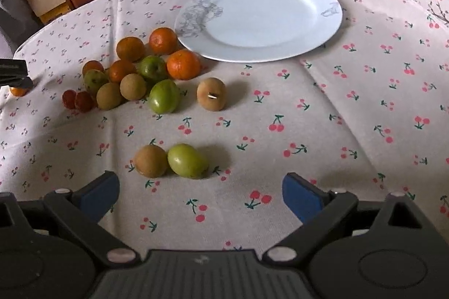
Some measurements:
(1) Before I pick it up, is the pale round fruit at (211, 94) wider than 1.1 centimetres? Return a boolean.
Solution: true
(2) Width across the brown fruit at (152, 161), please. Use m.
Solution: roughly 0.027 metres
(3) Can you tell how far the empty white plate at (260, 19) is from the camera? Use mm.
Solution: roughly 317 millimetres
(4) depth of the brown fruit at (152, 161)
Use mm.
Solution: roughly 200 millimetres
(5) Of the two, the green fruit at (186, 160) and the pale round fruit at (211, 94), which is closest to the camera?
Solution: the green fruit
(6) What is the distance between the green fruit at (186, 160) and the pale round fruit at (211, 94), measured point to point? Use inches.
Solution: roughly 2.5 inches
